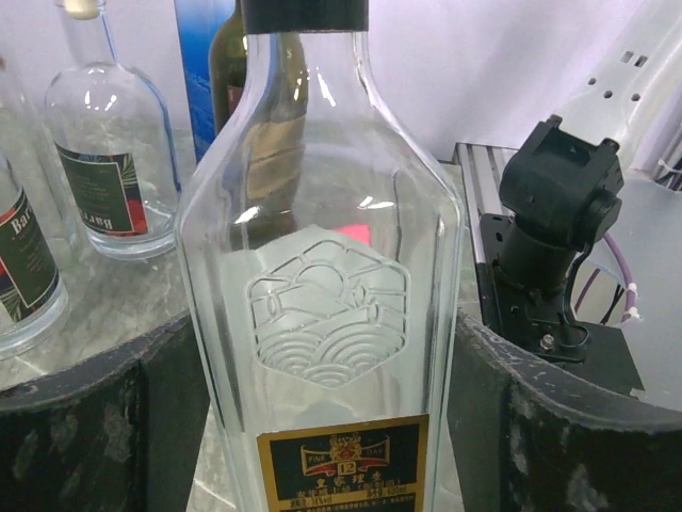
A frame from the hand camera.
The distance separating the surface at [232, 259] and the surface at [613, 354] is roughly 15.5 inches.
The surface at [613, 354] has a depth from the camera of 15.1 inches.
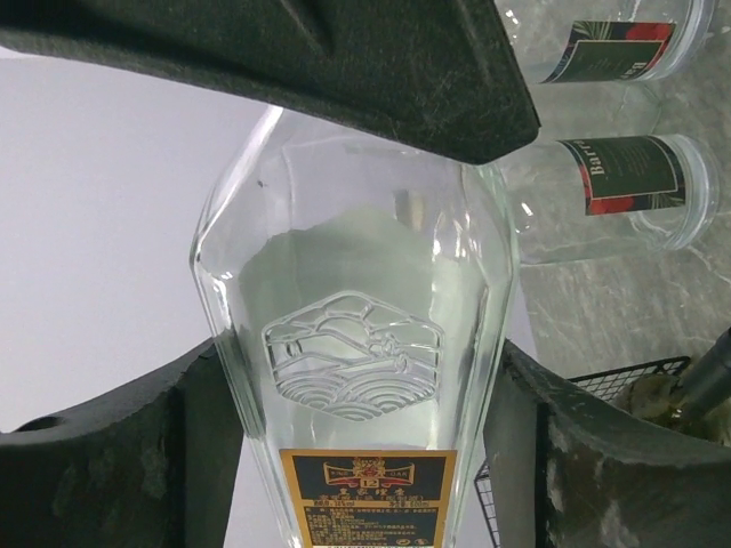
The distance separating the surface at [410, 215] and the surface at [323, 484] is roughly 2.9 inches.
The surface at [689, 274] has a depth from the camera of 15.1 inches.
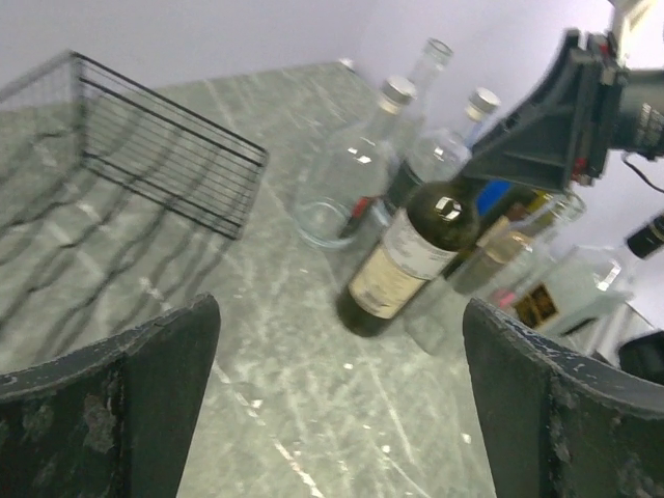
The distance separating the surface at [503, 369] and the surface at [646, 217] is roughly 30.7 inches.
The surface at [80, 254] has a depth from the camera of 18.4 inches.
